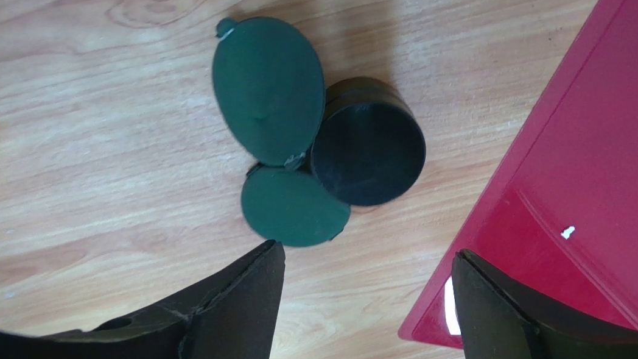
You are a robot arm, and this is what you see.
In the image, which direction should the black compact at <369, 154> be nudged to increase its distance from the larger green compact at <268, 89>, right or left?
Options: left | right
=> right
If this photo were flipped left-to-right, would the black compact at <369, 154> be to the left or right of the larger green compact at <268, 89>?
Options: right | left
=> left
